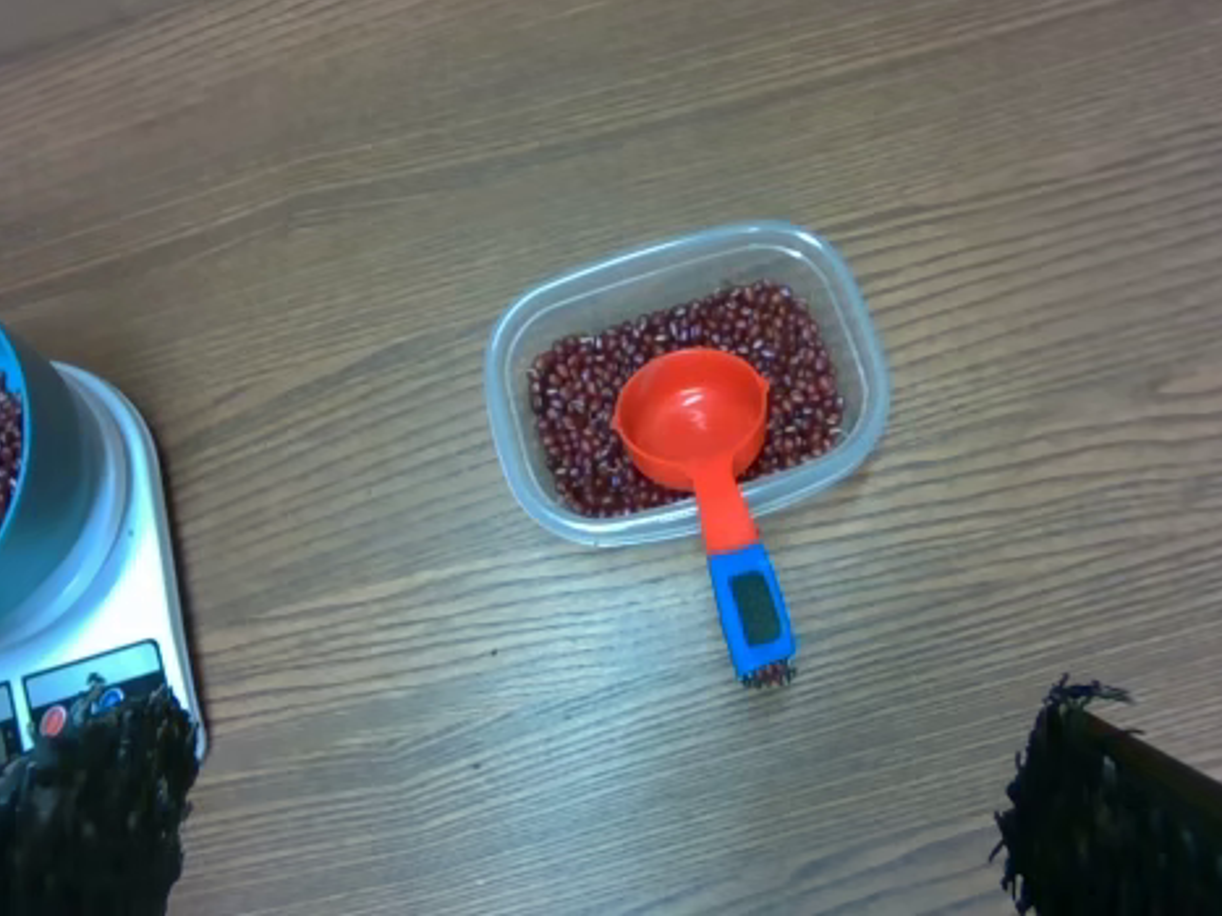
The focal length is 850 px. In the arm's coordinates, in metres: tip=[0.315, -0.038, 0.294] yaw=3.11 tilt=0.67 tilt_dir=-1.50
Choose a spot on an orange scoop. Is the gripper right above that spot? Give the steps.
Orange scoop: pixel (689, 420)
Going straight down, the gripper lands at: (668, 677)
Gap right in the picture ~ 0.010 m
Gap up in the picture ~ 0.112 m
Picture right, in the arm's axes = (cos(yaw), sin(yaw)) = (cos(3.11), sin(3.11)) = (-1.000, 0.032)
Picture up, in the arm's axes = (-sin(yaw), cos(yaw)) = (-0.032, -1.000)
Move = gap right * picture right + gap up * picture up = 0.010 * (-1.000, 0.032) + 0.112 * (-0.032, -1.000) = (-0.014, -0.112) m
New position = tip + move = (0.315, -0.038) + (-0.014, -0.112) = (0.301, -0.150) m
Distance to move = sqrt((-0.014)**2 + (-0.112)**2) = 0.113 m
Lined up (within 0.02 m)? 0.113 >= 0.02, so no
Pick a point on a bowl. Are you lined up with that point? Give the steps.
Bowl: pixel (660, 276)
Going straight down, the gripper lands at: (668, 677)
Gap right in the picture ~ -0.001 m
Gap up in the picture ~ 0.170 m
Picture right, in the arm's axes = (cos(yaw), sin(yaw)) = (cos(3.11), sin(3.11)) = (-1.000, 0.032)
Picture up, in the arm's axes = (-sin(yaw), cos(yaw)) = (-0.032, -1.000)
Move = gap right * picture right + gap up * picture up = -0.001 * (-1.000, 0.032) + 0.170 * (-0.032, -1.000) = (-0.004, -0.170) m
New position = tip + move = (0.315, -0.038) + (-0.004, -0.170) = (0.311, -0.208) m
Distance to move = sqrt((-0.004)**2 + (-0.170)**2) = 0.170 m
Lined up (within 0.02 m)? 0.170 >= 0.02, so no
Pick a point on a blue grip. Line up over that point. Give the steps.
Blue grip: pixel (754, 613)
Going straight down, the gripper lands at: (668, 677)
Gap right in the picture ~ 0.031 m
Gap up in the picture ~ 0.024 m
Picture right, in the arm's axes = (cos(yaw), sin(yaw)) = (cos(3.11), sin(3.11)) = (-1.000, 0.032)
Picture up, in the arm's axes = (-sin(yaw), cos(yaw)) = (-0.032, -1.000)
Move = gap right * picture right + gap up * picture up = 0.031 * (-1.000, 0.032) + 0.024 * (-0.032, -1.000) = (-0.032, -0.023) m
New position = tip + move = (0.315, -0.038) + (-0.032, -0.023) = (0.283, -0.061) m
Distance to move = sqrt((-0.032)**2 + (-0.023)**2) = 0.039 m
Lined up to begin with (within 0.02 m)? 0.039 >= 0.02, so no
